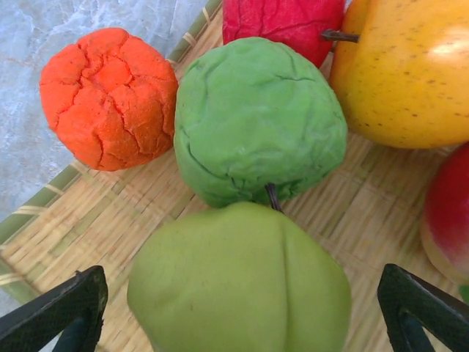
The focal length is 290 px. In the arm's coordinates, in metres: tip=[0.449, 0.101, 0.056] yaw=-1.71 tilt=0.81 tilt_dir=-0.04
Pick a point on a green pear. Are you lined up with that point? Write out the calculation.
Green pear: at (242, 286)
Spot straight below the gripper: (243, 281)
Offset right in the image ≈ 0.001 m
Offset up in the image ≈ -0.001 m
Image right, in the arm's axes = (cos(yaw), sin(yaw)) = (cos(-1.71), sin(-1.71)) = (-0.139, -0.990)
Image up, in the arm's axes = (-sin(yaw), cos(yaw)) = (0.990, -0.139)
Move = offset right × image right + offset up × image up = 0.001 × (-0.139, -0.990) + (-0.001) × (0.990, -0.139) = (-0.001, -0.001) m
Goal = tip + move = (0.449, 0.101) + (-0.001, -0.001) = (0.448, 0.100) m
Length of the move = √((-0.001)² + (-0.001)²) = 0.001 m
Lined up (within 0.02 m)? 0.001 < 0.02, so yes
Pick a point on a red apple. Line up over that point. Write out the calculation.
Red apple: at (448, 220)
Spot straight below the gripper: (243, 281)
Offset right in the image ≈ 0.071 m
Offset up in the image ≈ 0.020 m
Image right, in the arm's axes = (cos(yaw), sin(yaw)) = (cos(-1.71), sin(-1.71)) = (-0.139, -0.990)
Image up, in the arm's axes = (-sin(yaw), cos(yaw)) = (0.990, -0.139)
Move = offset right × image right + offset up × image up = 0.071 × (-0.139, -0.990) + 0.020 × (0.990, -0.139) = (0.010, -0.073) m
Goal = tip + move = (0.449, 0.101) + (0.010, -0.073) = (0.459, 0.028) m
Length of the move = √(0.010² + (-0.073)²) = 0.074 m
Lined up to begin with (within 0.02 m)? 0.074 ≥ 0.02, so no
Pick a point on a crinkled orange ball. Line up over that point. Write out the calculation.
Crinkled orange ball: at (110, 95)
Spot straight below the gripper: (243, 281)
Offset right in the image ≈ -0.052 m
Offset up in the image ≈ 0.068 m
Image right, in the arm's axes = (cos(yaw), sin(yaw)) = (cos(-1.71), sin(-1.71)) = (-0.139, -0.990)
Image up, in the arm's axes = (-sin(yaw), cos(yaw)) = (0.990, -0.139)
Move = offset right × image right + offset up × image up = -0.052 × (-0.139, -0.990) + 0.068 × (0.990, -0.139) = (0.075, 0.042) m
Goal = tip + move = (0.449, 0.101) + (0.075, 0.042) = (0.524, 0.143) m
Length of the move = √(0.075² + 0.042²) = 0.086 m
Lined up to begin with (within 0.02 m)? 0.086 ≥ 0.02, so no
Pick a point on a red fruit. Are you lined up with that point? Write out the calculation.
Red fruit: at (282, 26)
Spot straight below the gripper: (243, 281)
Offset right in the image ≈ 0.017 m
Offset up in the image ≈ 0.097 m
Image right, in the arm's axes = (cos(yaw), sin(yaw)) = (cos(-1.71), sin(-1.71)) = (-0.139, -0.990)
Image up, in the arm's axes = (-sin(yaw), cos(yaw)) = (0.990, -0.139)
Move = offset right × image right + offset up × image up = 0.017 × (-0.139, -0.990) + 0.097 × (0.990, -0.139) = (0.094, -0.030) m
Goal = tip + move = (0.449, 0.101) + (0.094, -0.030) = (0.543, 0.071) m
Length of the move = √(0.094² + (-0.030)²) = 0.099 m
Lined up (within 0.02 m)? 0.099 ≥ 0.02, so no
